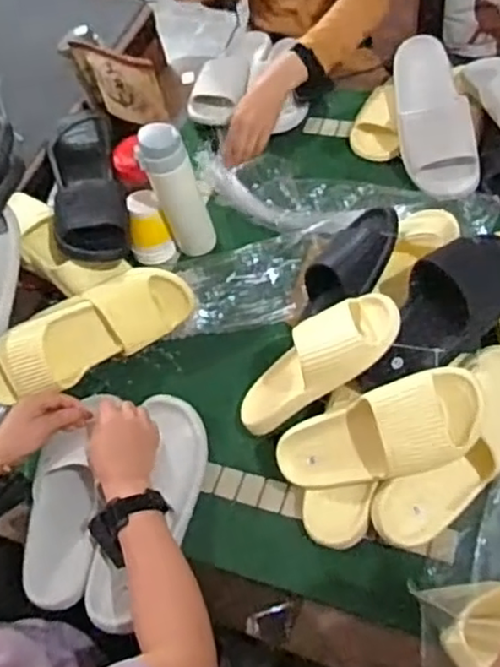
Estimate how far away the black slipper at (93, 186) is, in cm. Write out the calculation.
Opposite edges: (82, 111), (95, 262)
True span across the line of sight ≈ 23.5 cm
Span in the image = √((95 - 82)² + (262 - 111)²) = 152 px
Focal length ≈ 670 px
Depth = focal length × true span / span in the image = 670 × 23.5 / 152 = 103.6 cm
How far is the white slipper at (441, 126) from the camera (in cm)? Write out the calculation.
Opposite edges: (423, 35), (445, 199)
True span across the line of sight ≈ 26.3 cm
Span in the image = √((445 - 423)² + (199 - 35)²) = 165 px
Depth = focal length × true span / span in the image = 670 × 26.3 / 165 = 106.8 cm
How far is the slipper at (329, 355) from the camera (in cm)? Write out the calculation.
Opposite edges: (240, 411), (398, 308)
True span across the line of sight ≈ 23.4 cm
Span in the image = √((398 - 240)² + (411 - 308)²) = 189 px
Depth = focal length × true span / span in the image = 670 × 23.4 / 189 = 83.0 cm
